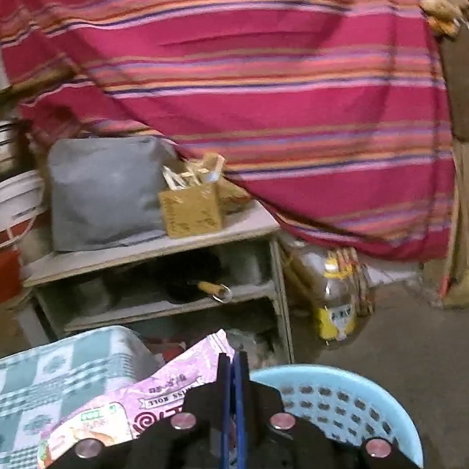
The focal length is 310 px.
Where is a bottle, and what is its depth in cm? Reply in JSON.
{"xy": [336, 316], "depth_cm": 104.9}
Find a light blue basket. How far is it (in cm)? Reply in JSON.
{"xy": [353, 411], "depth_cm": 31.5}
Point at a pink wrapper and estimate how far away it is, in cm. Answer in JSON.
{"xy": [113, 418], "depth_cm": 11.3}
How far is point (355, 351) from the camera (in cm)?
107.1
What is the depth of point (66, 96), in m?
0.902
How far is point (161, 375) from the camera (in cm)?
13.2
